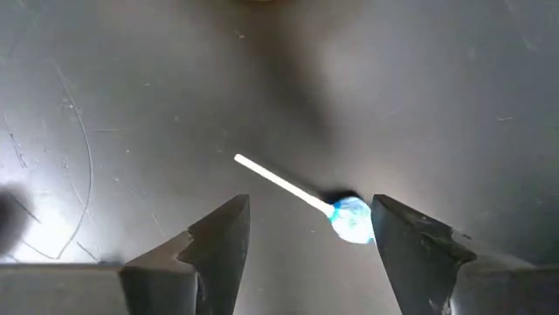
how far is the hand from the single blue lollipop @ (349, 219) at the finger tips 4 centimetres in a straight line.
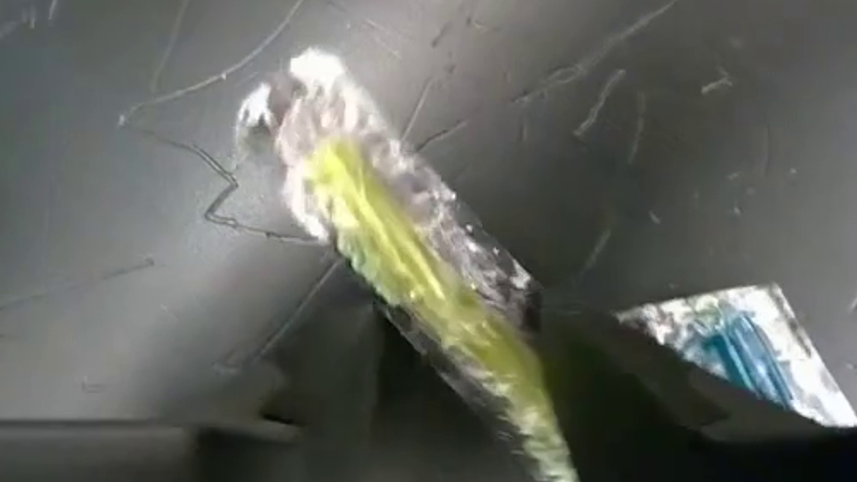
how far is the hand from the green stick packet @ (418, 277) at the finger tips 3 centimetres in a straight line.
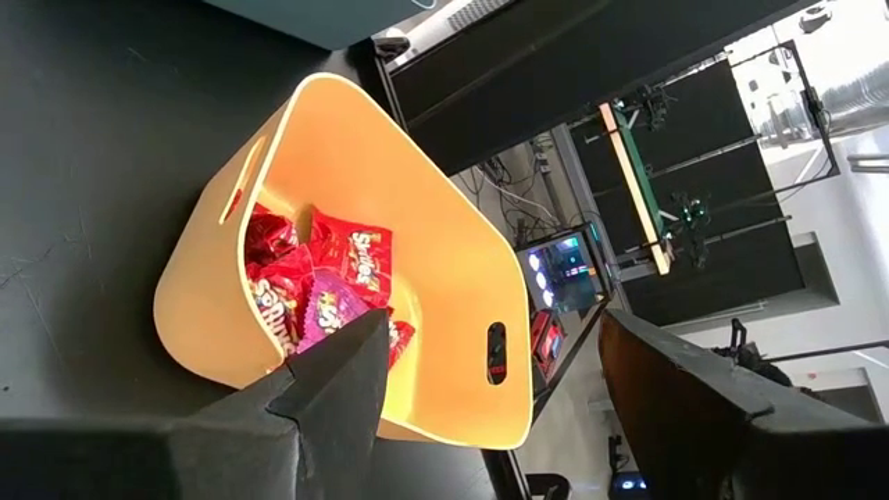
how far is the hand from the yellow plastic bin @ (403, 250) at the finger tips 33 centimetres in a straight line.
